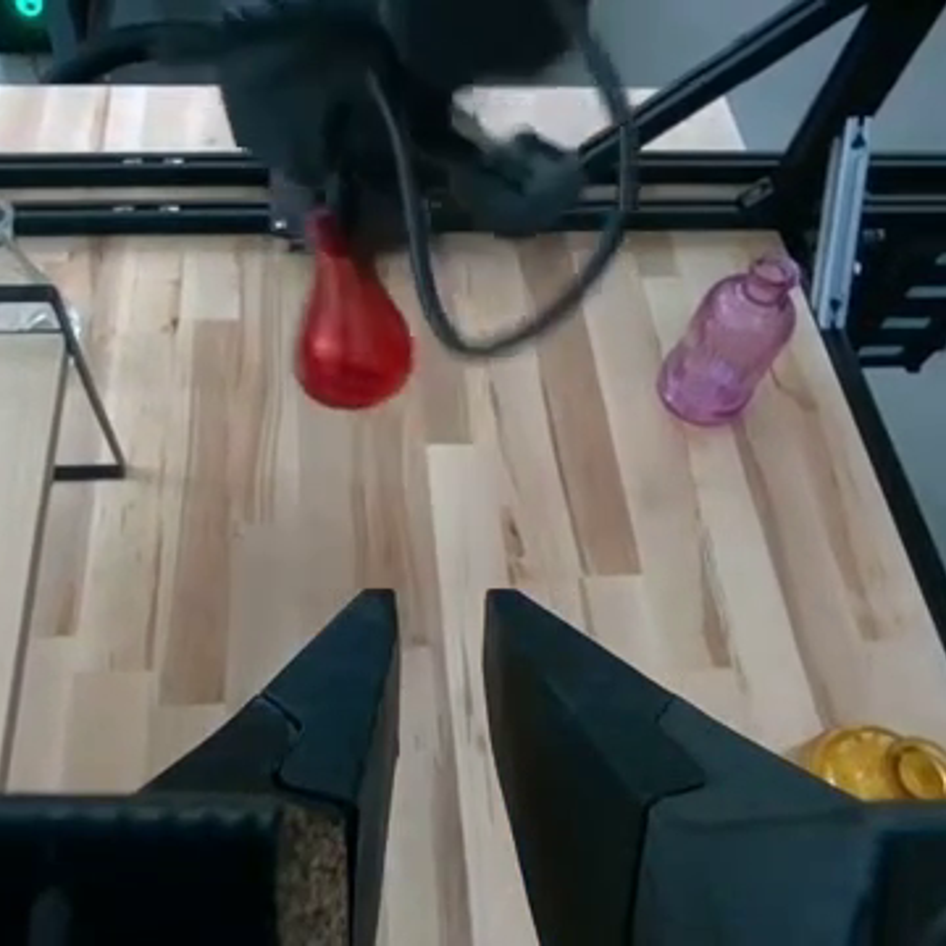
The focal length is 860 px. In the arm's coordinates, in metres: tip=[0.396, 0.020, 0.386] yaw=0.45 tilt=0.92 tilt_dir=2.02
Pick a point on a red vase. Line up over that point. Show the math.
Red vase: at (353, 363)
Spot straight below the gripper: (388, 925)
Error right in the image ≈ -0.020 m
Error up in the image ≈ 0.249 m
Image right, in the arm's axes = (cos(yaw), sin(yaw)) = (cos(0.45), sin(0.45)) = (0.900, 0.435)
Image up, in the arm's axes = (-sin(yaw), cos(yaw)) = (-0.435, 0.900)
Move = error right × image right + error up × image up = -0.020 × (0.900, 0.435) + 0.249 × (-0.435, 0.900) = (-0.126, 0.215) m
New position = tip + move = (0.396, 0.020) + (-0.126, 0.215) = (0.270, 0.235) m
Distance to move = √((-0.126)² + 0.215²) = 0.249 m
Lined up before moving (within 0.02 m)? 0.249 ≥ 0.02, so no
